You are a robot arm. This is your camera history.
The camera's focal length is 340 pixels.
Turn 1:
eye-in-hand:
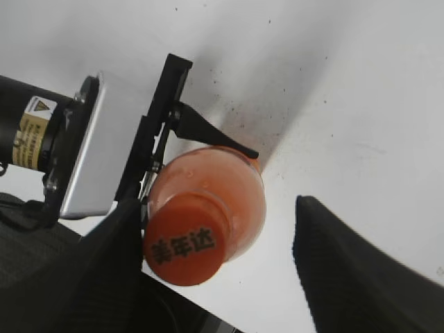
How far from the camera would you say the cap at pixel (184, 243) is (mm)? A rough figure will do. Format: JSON {"value_mm": 111}
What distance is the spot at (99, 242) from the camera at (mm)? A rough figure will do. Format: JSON {"value_mm": 88}
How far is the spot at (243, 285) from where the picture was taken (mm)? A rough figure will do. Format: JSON {"value_mm": 357}
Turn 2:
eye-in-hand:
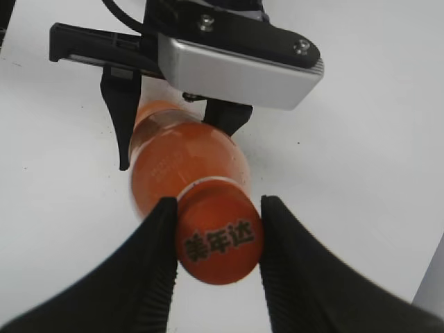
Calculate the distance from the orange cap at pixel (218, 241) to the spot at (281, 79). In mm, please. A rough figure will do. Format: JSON {"value_mm": 77}
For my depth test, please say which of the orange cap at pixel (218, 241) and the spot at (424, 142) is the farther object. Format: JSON {"value": "spot at (424, 142)"}
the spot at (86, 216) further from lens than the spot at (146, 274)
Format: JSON {"value": true}
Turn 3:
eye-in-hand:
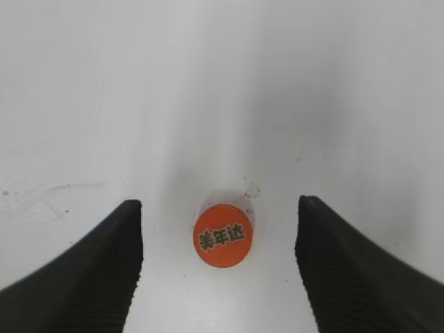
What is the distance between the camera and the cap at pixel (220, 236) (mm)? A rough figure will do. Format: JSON {"value_mm": 153}
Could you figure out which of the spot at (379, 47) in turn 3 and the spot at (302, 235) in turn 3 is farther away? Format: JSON {"value": "spot at (379, 47) in turn 3"}
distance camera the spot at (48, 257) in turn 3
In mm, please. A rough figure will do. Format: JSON {"value_mm": 173}
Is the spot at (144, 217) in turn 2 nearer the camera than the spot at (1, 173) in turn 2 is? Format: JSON {"value": true}
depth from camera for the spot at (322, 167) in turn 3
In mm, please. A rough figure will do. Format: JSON {"value_mm": 163}
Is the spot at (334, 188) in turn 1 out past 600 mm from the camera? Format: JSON {"value": false}
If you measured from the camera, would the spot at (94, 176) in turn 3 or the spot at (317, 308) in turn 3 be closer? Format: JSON {"value": "spot at (317, 308) in turn 3"}
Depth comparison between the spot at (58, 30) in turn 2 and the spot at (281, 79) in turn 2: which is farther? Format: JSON {"value": "spot at (58, 30) in turn 2"}
